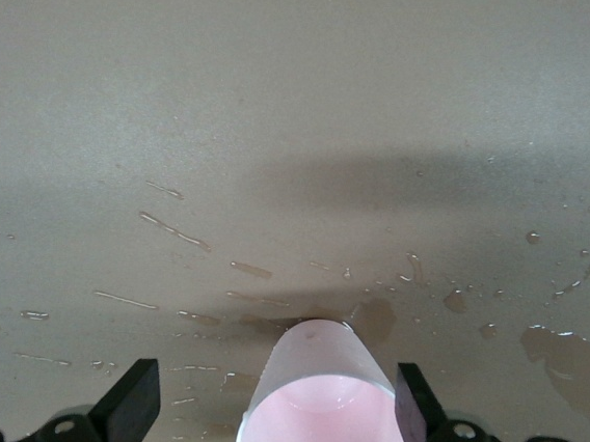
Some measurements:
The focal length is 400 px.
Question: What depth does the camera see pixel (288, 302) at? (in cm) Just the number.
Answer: 24.1

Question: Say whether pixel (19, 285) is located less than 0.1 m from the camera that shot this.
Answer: nope

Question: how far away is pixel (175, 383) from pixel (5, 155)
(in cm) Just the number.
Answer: 16.5

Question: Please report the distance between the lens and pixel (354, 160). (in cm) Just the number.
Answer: 22.8

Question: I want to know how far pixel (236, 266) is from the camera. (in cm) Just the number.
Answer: 23.8

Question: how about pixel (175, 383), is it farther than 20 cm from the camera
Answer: yep

